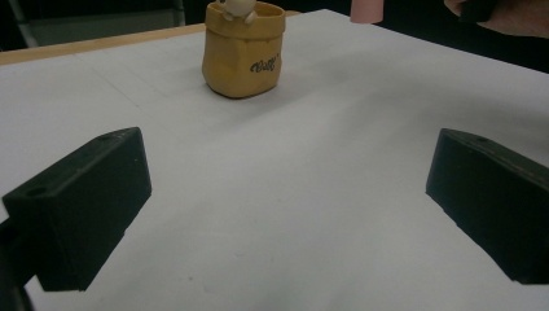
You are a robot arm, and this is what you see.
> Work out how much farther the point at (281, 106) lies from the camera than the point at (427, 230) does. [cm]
about 10.4 cm
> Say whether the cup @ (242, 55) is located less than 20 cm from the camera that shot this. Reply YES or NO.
NO
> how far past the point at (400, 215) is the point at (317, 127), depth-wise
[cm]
about 7.3 cm
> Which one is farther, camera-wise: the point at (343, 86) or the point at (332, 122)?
the point at (343, 86)
